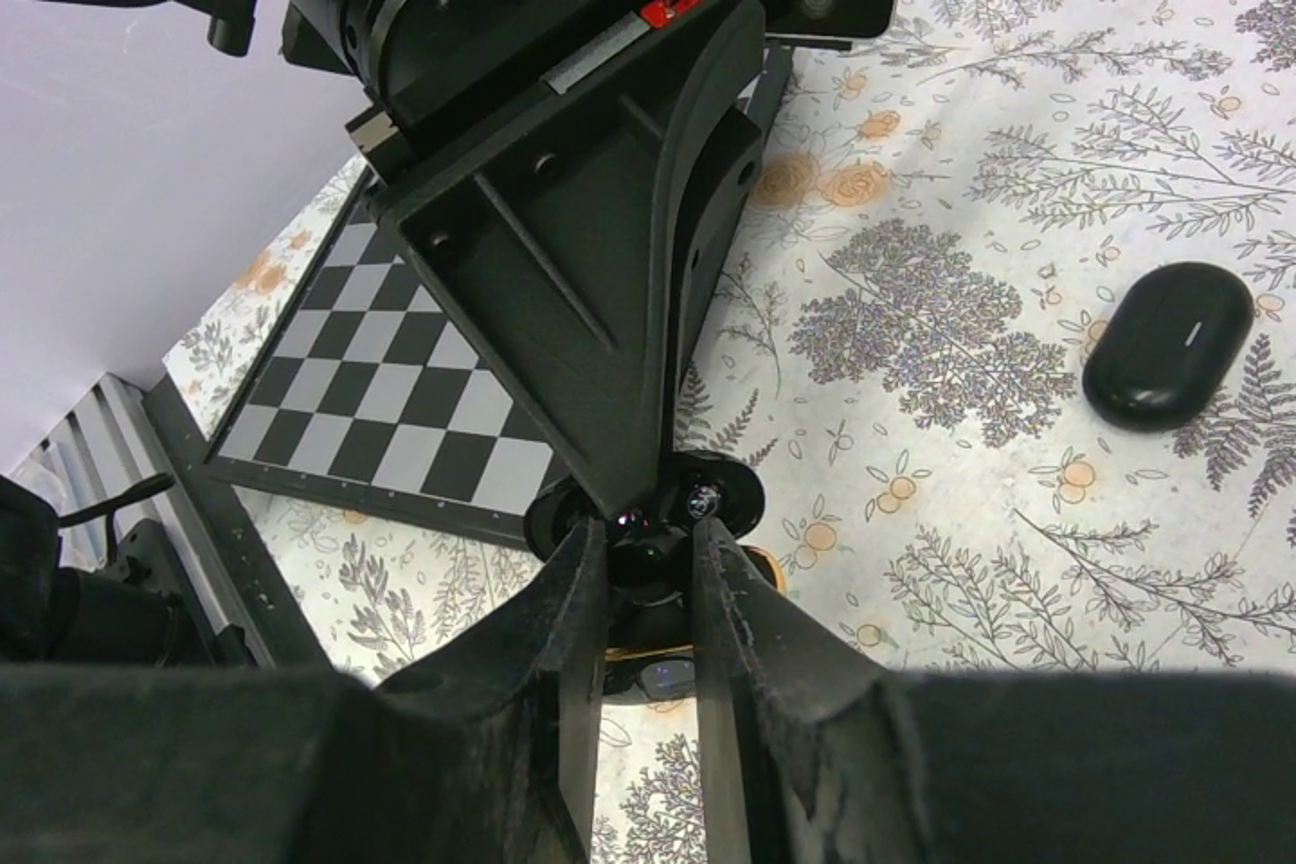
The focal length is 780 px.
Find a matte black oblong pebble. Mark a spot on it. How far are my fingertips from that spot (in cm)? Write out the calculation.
Where the fingertips would meet: at (649, 536), depth ≈ 14.9 cm
Matte black oblong pebble: at (1178, 328), depth ≈ 26.0 cm
Forward = object depth - fingertip depth = 26.0 - 14.9 = 11.1 cm
Right of the fingertips ≈ 17.8 cm
Down from the fingertips ≈ -5.6 cm
Distance = √(forward² + right² + down²) = √(11.1² + 17.8² + (-5.6)²) = 21.7 cm
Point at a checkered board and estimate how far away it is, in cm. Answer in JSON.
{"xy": [378, 427], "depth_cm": 42.0}
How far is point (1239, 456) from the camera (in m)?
0.255
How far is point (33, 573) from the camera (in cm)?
35.4
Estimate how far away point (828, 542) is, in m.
0.303
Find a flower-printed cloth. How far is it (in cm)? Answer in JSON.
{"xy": [1052, 144], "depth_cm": 34.3}
